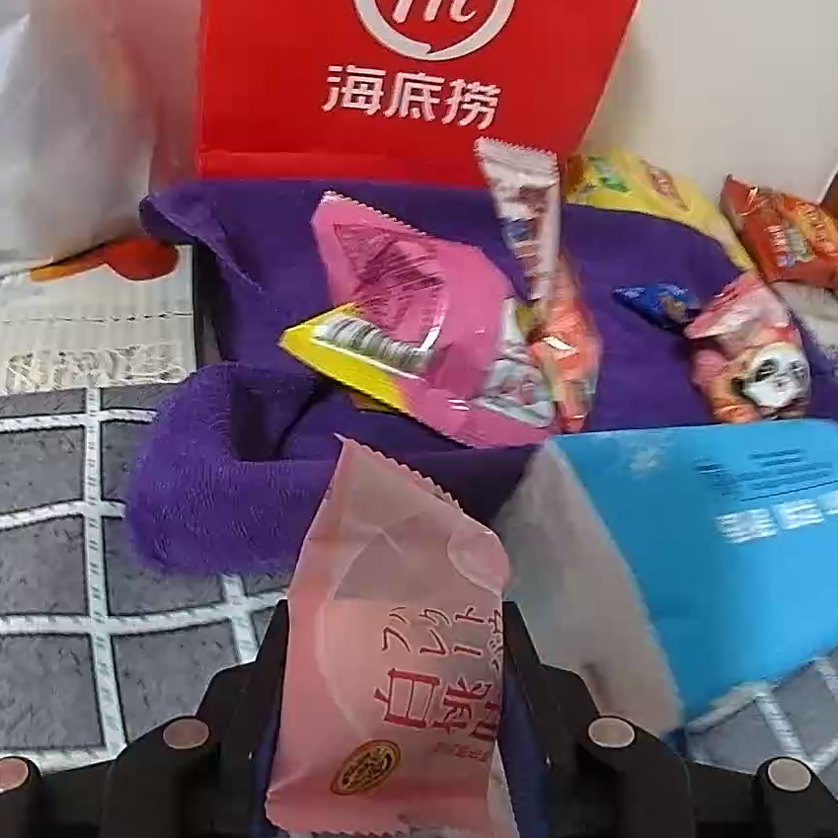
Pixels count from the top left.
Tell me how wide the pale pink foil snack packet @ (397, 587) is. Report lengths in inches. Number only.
1.4
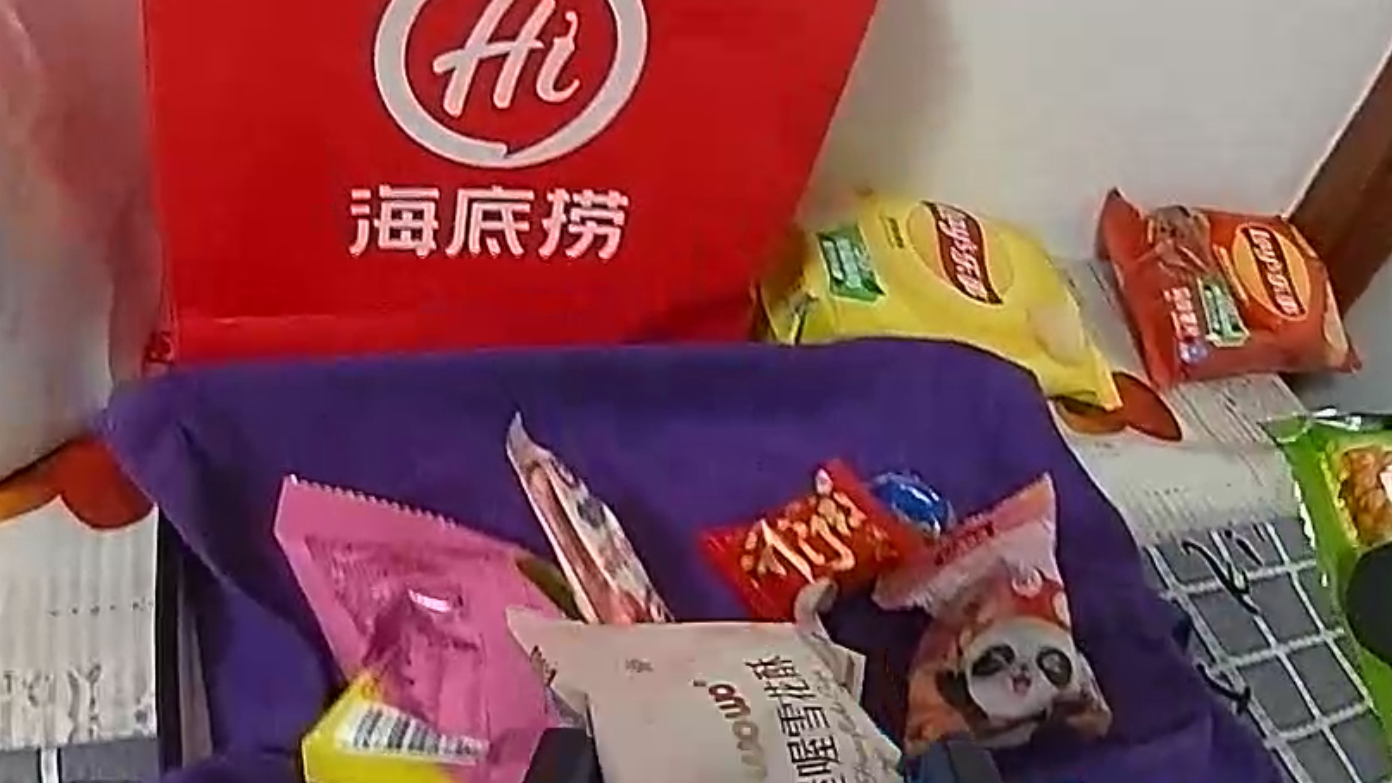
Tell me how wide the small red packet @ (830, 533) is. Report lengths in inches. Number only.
1.5
